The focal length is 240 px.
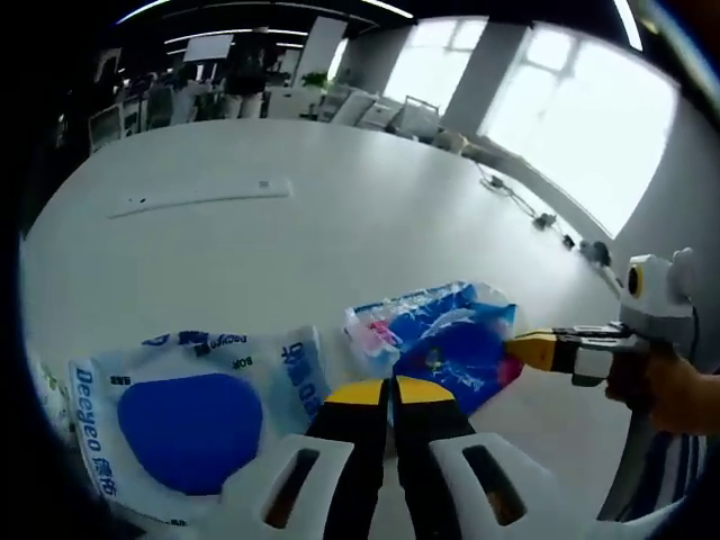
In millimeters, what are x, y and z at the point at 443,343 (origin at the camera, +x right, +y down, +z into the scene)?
(41, 45, 154)

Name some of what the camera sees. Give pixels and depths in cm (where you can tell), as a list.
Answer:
- white worktop (338, 225): 28.0 cm
- white pack (191, 411)
- blue pack (439, 341): 15.2 cm
- long pale strip (203, 197): 23.6 cm
- cable (514, 198)

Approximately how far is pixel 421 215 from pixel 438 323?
9.95 inches

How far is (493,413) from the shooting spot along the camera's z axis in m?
0.165

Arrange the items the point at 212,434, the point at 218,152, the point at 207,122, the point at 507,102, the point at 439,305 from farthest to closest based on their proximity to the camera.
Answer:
1. the point at 507,102
2. the point at 207,122
3. the point at 218,152
4. the point at 439,305
5. the point at 212,434

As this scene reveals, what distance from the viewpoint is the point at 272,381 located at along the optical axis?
12.7 centimetres

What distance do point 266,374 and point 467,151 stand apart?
7.060ft

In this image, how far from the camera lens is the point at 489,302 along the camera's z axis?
199 millimetres

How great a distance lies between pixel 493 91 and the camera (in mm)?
1755

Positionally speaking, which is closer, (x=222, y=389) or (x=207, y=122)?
(x=222, y=389)

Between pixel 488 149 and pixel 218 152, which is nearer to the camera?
pixel 218 152

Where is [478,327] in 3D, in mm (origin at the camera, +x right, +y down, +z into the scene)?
(75, 40, 175)

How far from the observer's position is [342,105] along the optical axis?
113.1 centimetres

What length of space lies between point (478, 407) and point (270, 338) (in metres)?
0.171

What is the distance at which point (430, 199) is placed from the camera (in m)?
0.443

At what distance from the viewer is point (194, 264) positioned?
169 millimetres

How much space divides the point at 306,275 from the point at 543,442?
28.4 centimetres

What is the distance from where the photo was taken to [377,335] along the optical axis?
145 mm
